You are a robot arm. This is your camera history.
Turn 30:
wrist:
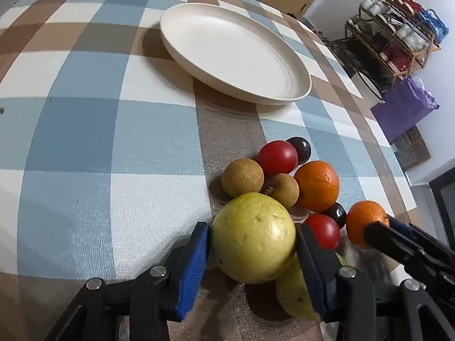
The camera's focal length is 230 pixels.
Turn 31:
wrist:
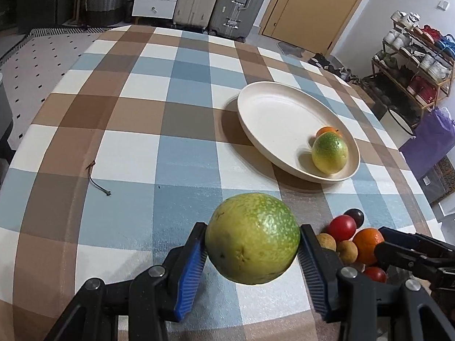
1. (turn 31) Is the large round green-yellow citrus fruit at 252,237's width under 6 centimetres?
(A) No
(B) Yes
(B)
